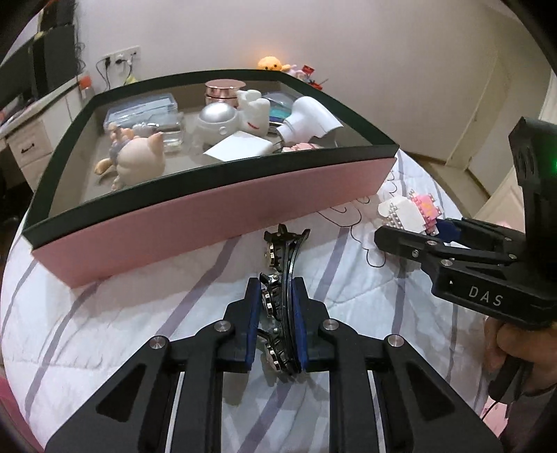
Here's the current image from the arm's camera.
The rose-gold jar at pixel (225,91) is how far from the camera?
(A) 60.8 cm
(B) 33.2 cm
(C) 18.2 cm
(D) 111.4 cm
(C) 18.2 cm
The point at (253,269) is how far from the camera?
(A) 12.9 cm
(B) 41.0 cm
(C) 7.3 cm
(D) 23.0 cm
(A) 12.9 cm
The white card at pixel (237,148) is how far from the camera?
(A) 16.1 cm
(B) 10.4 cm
(A) 16.1 cm
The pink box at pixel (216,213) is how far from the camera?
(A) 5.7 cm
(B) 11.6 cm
(B) 11.6 cm
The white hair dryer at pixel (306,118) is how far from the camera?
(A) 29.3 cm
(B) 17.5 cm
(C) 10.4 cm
(B) 17.5 cm
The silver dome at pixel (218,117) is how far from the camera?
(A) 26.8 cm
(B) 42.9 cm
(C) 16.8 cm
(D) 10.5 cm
(C) 16.8 cm
